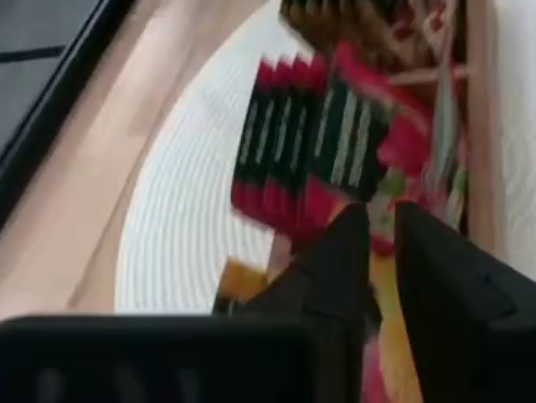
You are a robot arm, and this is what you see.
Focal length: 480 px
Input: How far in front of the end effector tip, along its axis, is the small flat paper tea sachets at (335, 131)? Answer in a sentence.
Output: The remaining forward travel before the fingers are even with the small flat paper tea sachets at (335, 131) is 5.3 cm.
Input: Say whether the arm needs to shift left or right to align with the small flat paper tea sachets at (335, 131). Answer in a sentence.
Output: With the gripper as reference, the small flat paper tea sachets at (335, 131) sits to the left.
